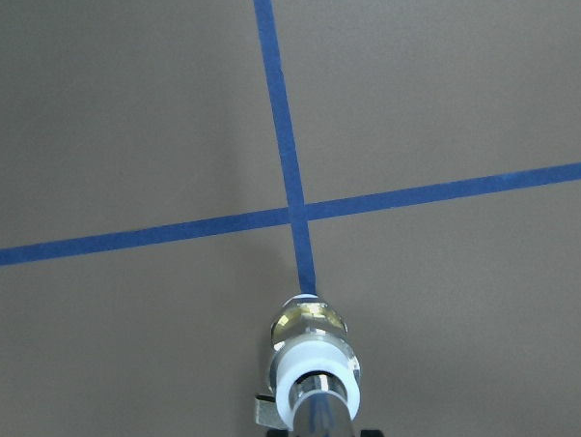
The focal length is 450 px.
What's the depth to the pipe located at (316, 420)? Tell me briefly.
Somewhere near 158 mm.
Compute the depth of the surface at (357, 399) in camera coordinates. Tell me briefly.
Around 193 mm.
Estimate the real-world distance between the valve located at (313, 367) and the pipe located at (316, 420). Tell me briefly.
roughly 32 mm
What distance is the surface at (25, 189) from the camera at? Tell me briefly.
I'd say 257 mm.
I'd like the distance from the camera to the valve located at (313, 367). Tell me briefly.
The camera is 189 mm from the valve located at (313, 367).
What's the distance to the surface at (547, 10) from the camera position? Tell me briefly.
253 mm.
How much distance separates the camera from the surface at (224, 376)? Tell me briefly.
The camera is 271 mm from the surface at (224, 376).
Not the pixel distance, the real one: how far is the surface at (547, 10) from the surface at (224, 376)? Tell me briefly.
Estimated: 285 mm.
